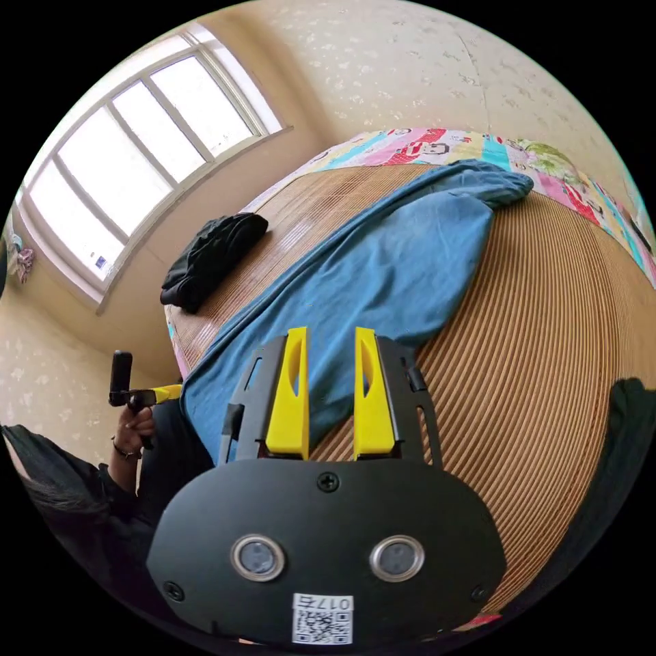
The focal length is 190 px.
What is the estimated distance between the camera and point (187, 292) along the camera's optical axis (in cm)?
33.3

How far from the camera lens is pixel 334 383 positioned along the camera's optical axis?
17.6 centimetres

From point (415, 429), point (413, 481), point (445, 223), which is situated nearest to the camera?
point (413, 481)

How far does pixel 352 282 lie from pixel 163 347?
1.22 meters

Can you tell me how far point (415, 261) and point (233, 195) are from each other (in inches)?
44.36

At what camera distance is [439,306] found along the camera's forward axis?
16.8cm

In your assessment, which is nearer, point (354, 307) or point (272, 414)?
point (272, 414)

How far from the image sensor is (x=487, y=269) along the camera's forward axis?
0.563ft

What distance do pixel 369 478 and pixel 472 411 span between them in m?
0.14

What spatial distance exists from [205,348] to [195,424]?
0.13 meters

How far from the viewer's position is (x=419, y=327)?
168mm

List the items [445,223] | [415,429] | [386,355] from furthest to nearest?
[445,223] > [386,355] > [415,429]

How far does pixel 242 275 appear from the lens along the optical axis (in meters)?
0.37

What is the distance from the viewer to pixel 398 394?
7.5cm

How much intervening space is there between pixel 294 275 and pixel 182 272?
29.2cm

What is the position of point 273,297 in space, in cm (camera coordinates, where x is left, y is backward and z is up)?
(8.1, -27.2, 5.6)

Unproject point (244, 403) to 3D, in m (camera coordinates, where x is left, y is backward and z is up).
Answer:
(0.035, -0.072, -0.028)

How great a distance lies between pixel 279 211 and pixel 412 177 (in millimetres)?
365

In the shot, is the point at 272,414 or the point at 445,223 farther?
the point at 445,223

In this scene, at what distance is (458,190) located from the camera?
0.700 feet

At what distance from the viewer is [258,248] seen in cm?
40.1

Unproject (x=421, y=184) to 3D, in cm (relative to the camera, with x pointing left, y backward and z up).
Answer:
(-17.4, -26.8, 28.3)

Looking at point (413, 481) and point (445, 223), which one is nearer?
point (413, 481)
